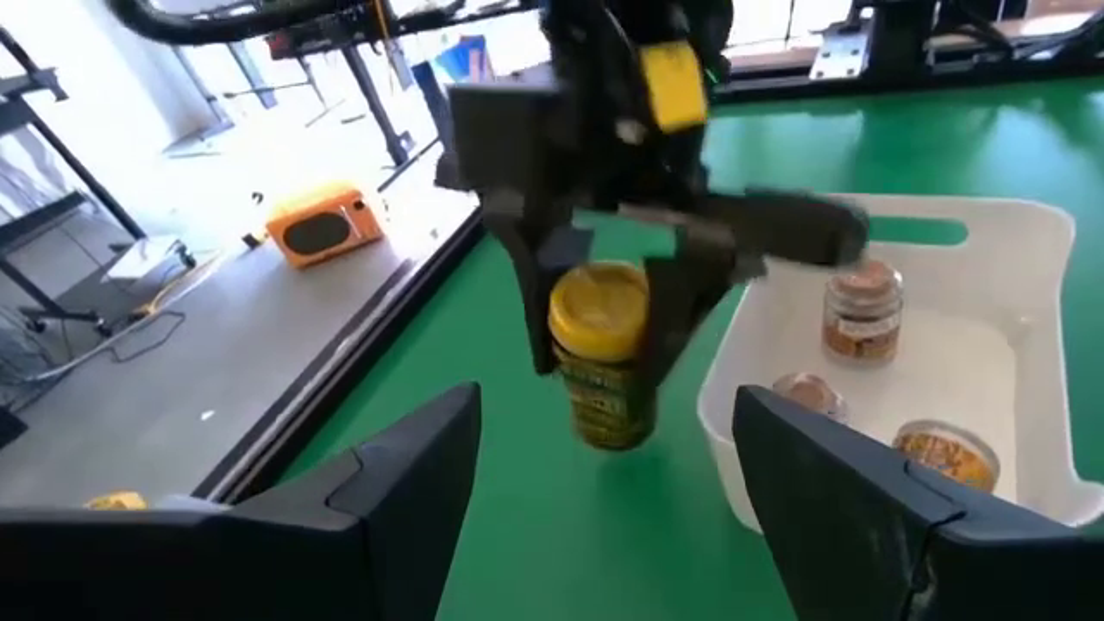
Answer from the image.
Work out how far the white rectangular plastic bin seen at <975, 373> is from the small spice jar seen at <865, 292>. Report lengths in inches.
3.2 inches
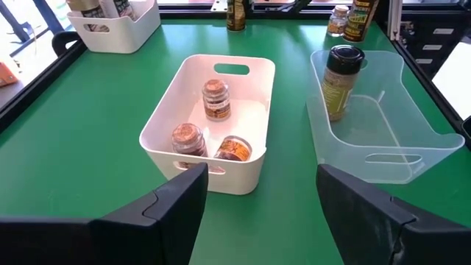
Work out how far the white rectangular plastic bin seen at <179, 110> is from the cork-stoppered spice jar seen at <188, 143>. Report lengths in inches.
3.3 inches
